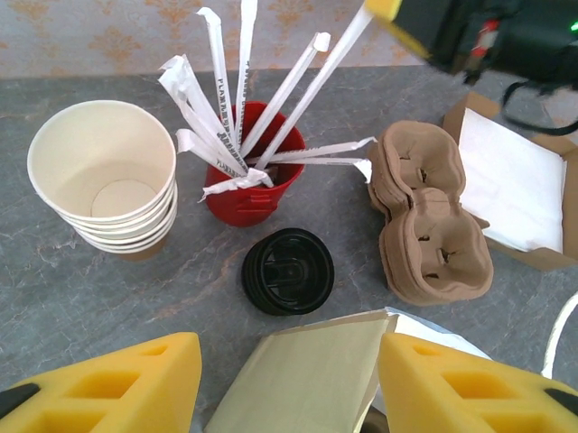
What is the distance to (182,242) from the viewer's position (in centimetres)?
40.6

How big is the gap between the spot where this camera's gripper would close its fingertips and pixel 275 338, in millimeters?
237

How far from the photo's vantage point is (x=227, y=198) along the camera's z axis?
363 millimetres

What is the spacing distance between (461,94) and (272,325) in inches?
20.28

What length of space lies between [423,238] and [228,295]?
0.243 metres

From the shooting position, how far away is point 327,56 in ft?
1.772

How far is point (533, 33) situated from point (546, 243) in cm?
39.4

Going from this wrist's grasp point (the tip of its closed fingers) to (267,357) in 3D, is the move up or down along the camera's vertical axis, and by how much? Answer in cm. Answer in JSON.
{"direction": "down", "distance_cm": 8.3}

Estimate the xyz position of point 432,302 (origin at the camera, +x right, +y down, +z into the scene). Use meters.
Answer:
(0.160, 0.093, 0.383)

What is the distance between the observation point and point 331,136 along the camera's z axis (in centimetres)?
51.3

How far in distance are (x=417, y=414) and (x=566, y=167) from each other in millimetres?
670

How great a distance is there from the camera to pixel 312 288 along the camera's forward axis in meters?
0.385

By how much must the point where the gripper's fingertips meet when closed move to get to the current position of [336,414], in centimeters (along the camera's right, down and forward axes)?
(2.1, 4.8, 5.5)

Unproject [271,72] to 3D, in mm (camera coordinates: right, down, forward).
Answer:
(-20, -215, 526)

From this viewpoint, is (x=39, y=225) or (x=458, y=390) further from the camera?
(x=39, y=225)

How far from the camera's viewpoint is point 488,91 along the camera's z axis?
0.640 metres

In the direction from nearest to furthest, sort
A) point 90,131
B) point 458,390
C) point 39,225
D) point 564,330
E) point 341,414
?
point 458,390, point 341,414, point 90,131, point 39,225, point 564,330

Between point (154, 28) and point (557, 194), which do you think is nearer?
point (154, 28)

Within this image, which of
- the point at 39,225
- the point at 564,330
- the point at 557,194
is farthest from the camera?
the point at 557,194

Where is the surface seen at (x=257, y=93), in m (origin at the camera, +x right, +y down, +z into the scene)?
(-0.038, -0.177, 0.506)

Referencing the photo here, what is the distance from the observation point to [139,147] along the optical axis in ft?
0.925

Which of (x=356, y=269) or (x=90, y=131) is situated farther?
(x=356, y=269)

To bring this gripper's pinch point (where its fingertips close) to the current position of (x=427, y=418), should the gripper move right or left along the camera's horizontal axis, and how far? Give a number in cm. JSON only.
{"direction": "right", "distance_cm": 2.5}

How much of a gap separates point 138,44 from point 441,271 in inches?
18.10

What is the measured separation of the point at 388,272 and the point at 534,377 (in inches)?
13.64

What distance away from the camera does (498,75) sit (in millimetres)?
663

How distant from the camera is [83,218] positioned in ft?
0.708
